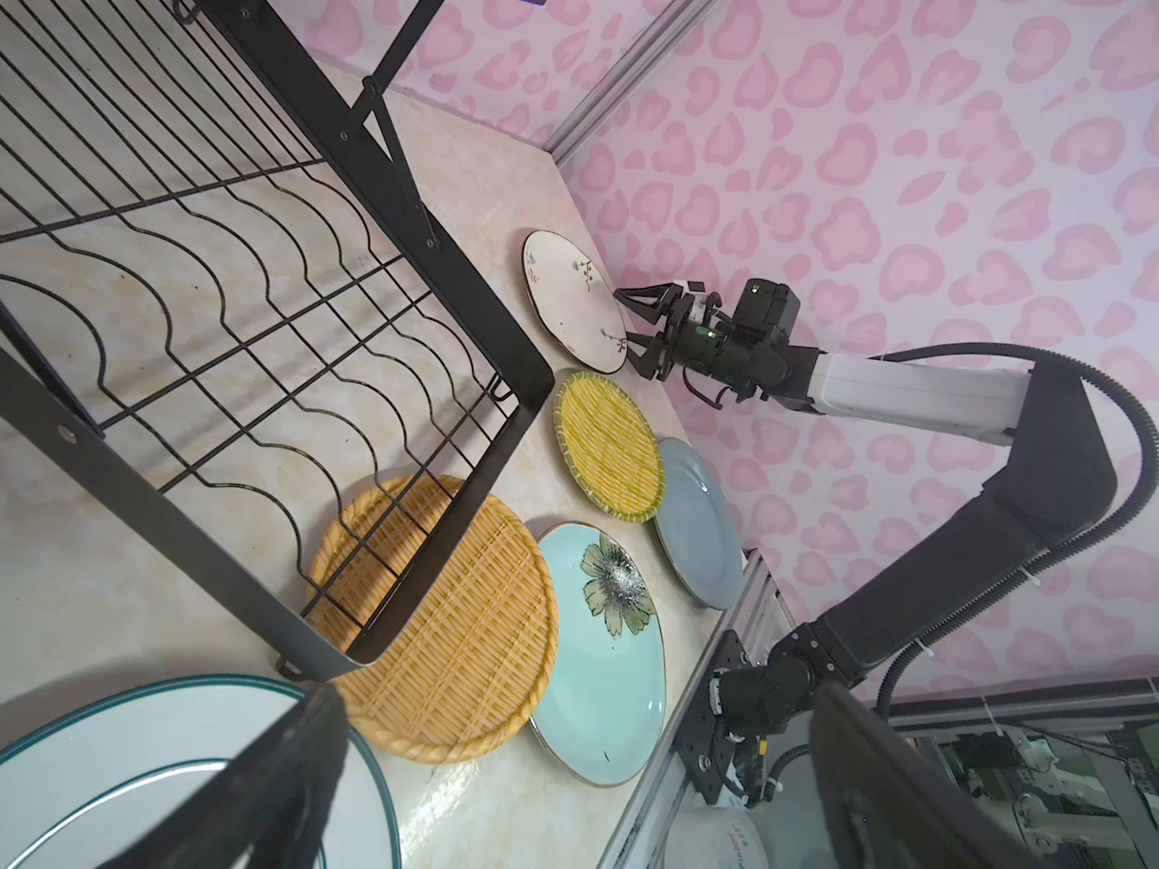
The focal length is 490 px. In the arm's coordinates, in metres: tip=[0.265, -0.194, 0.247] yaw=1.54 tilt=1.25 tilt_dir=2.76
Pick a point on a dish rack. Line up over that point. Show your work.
Dish rack: at (183, 276)
Spot straight below the gripper: (202, 779)
Offset right in the image ≈ -0.107 m
Offset up in the image ≈ 0.240 m
Image right, in the arm's axes = (cos(yaw), sin(yaw)) = (cos(1.54), sin(1.54)) = (0.031, 1.000)
Image up, in the arm's axes = (-sin(yaw), cos(yaw)) = (-1.000, 0.031)
Move = offset right * image right + offset up * image up = -0.107 * (0.031, 1.000) + 0.240 * (-1.000, 0.031) = (-0.243, -0.100) m
New position = tip + move = (0.265, -0.194) + (-0.243, -0.100) = (0.022, -0.294) m
Distance to move = sqrt((-0.243)^2 + (-0.100)^2) = 0.263 m
Lined up to begin with (within 0.02 m)? 0.263 >= 0.02, so no
